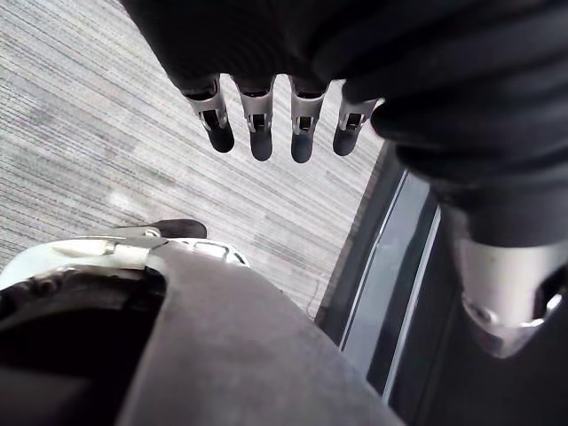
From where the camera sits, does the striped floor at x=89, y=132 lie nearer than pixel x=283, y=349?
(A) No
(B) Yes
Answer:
(A) No
